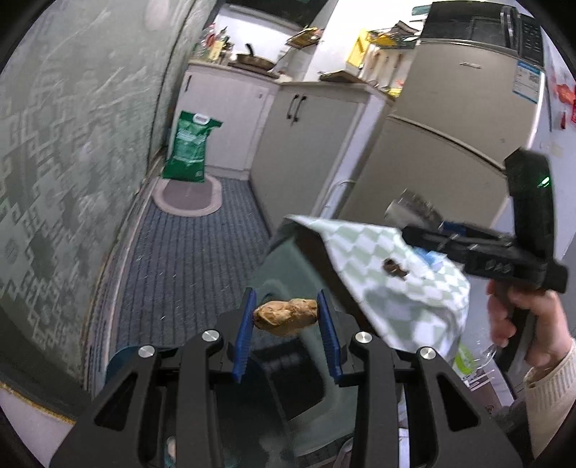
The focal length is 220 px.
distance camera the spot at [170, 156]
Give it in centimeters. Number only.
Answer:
113.3
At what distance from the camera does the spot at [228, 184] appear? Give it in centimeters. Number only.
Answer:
136.3
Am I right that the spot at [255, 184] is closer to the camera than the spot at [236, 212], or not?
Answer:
no
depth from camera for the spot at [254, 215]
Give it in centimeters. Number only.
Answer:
116.0
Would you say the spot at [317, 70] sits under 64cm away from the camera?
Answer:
no
